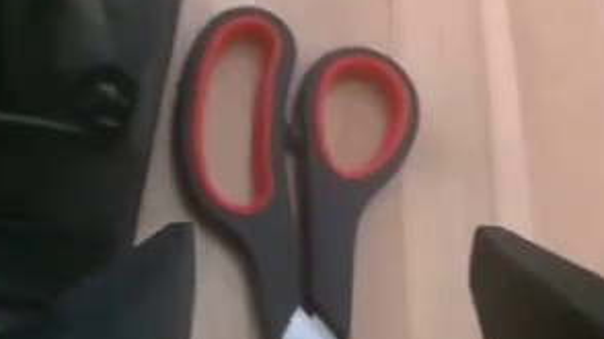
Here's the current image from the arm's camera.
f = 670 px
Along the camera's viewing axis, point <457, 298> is 19.9 cm out.
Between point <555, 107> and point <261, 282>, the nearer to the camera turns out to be point <261, 282>.
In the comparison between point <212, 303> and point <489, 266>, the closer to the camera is point <489, 266>.
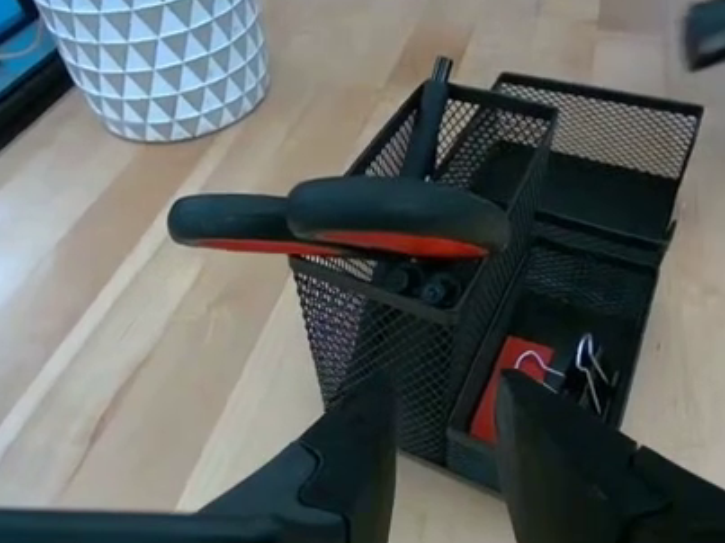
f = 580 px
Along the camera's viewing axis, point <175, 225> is 12.8 cm out.
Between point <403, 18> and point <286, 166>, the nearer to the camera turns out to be point <286, 166>.
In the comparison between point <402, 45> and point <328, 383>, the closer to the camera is point <328, 383>.
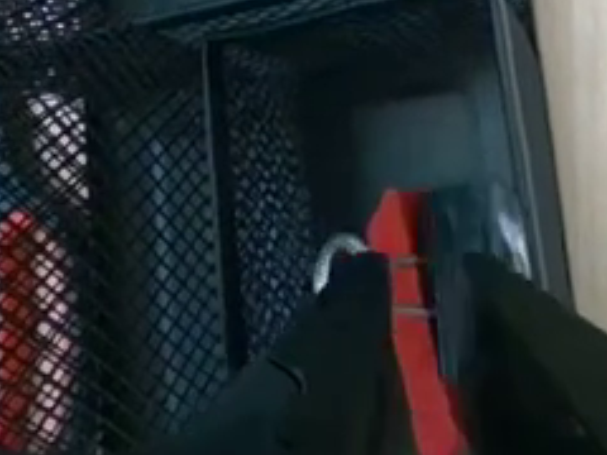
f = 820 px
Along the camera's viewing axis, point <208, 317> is 18.2 cm out.
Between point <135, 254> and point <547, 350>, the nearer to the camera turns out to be point <547, 350>.
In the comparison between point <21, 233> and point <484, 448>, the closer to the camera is point <484, 448>.
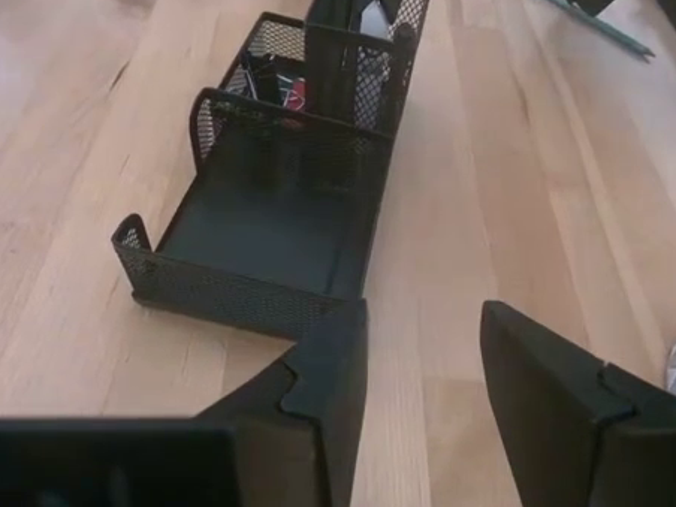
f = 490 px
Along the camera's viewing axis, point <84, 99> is 31.2 cm out.
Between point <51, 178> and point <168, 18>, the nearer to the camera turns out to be point <51, 178>.
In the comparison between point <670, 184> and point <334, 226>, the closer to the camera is point <334, 226>.
